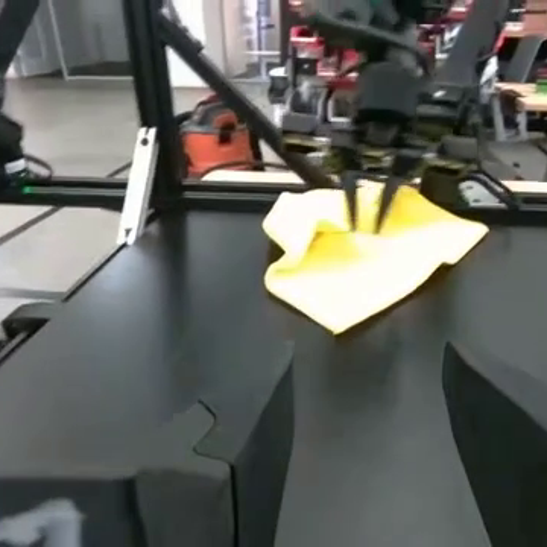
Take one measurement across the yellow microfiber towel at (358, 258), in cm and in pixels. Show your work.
Real size ≈ 22.6 cm
Edges: (269, 268), (474, 245)
Apparent size = √((474 − 269)² + (268 − 245)²) = 206 px
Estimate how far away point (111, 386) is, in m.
0.344
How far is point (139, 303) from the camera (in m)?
0.443
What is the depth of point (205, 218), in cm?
61.8
